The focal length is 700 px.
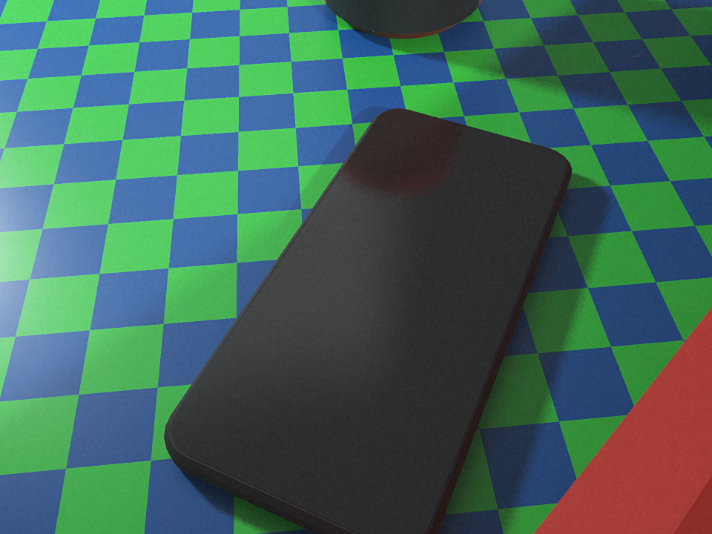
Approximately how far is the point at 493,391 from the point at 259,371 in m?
0.06

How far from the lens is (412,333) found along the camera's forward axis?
18.3cm

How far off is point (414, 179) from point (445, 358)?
0.07 meters

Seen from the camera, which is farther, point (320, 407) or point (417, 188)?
point (417, 188)

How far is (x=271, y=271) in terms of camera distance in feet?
0.65

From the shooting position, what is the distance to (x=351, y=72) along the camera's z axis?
27.0cm

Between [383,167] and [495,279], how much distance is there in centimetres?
5.5

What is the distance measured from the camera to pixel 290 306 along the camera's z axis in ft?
0.62

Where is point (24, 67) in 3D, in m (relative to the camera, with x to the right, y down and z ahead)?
(-0.129, -0.078, 0.273)

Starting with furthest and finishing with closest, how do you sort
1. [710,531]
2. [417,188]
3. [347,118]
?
[347,118] > [417,188] > [710,531]

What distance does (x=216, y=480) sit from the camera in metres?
0.16

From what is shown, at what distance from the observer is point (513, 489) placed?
0.540 ft

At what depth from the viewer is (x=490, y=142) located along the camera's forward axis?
0.23 metres

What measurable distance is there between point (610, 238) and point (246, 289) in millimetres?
111

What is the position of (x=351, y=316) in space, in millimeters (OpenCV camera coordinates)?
(-1, 13, 186)

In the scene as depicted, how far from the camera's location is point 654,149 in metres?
0.24

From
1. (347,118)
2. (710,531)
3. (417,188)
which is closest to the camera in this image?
(710,531)

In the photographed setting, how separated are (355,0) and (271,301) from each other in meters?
0.14

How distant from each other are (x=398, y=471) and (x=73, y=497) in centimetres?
7.7

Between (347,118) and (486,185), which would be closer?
(486,185)

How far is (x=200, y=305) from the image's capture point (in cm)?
19.9

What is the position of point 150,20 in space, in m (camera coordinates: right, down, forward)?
(-0.086, -0.104, 0.294)
